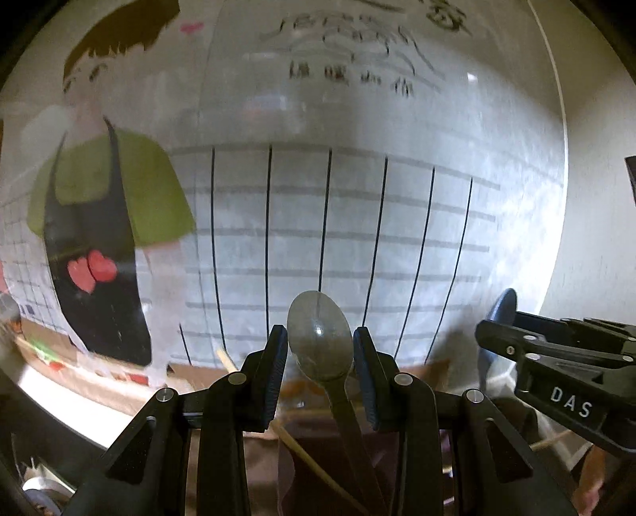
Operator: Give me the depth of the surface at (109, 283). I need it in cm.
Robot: 16.7 cm from the camera.
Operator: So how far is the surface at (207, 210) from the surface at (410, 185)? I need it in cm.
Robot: Roughly 15.0 cm.
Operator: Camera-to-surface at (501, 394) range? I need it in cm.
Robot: It's about 25.6 cm away.
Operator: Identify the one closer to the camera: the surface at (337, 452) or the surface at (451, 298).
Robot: The surface at (337, 452), by the look of it.
